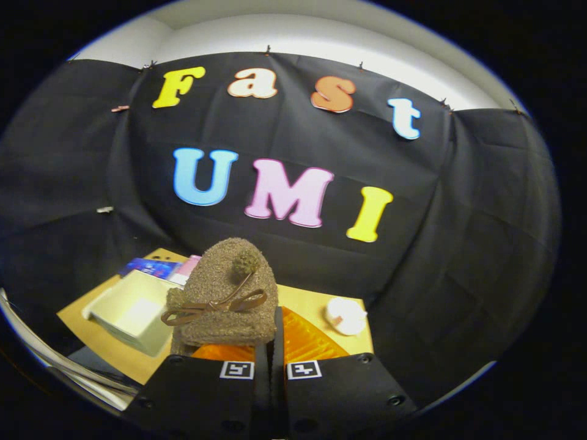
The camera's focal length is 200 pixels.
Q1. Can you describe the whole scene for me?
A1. A fisheye view shows a black gripper with two square markers in front of a table holding a fuzzy brown item with a bow, a pale box and a small round white object. Behind the table hangs a black cloth with colorful letters reading "Fast UMI". The edges of the image are dark because of the round lens view.

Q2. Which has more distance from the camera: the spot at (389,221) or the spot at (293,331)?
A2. spot at (389,221)

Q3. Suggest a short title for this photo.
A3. Gripper facing a Fast UMI backdrop

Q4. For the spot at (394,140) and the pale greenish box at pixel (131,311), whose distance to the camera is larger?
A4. spot at (394,140)

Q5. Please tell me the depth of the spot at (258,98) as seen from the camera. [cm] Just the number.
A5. 76.3

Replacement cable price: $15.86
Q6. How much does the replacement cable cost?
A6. The replacement cable costs $15.86.

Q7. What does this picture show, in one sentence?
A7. It shows a gripper at a tabletop with a fuzzy brown item and a few other objects, in front of a black curtain decorated with colorful letters.

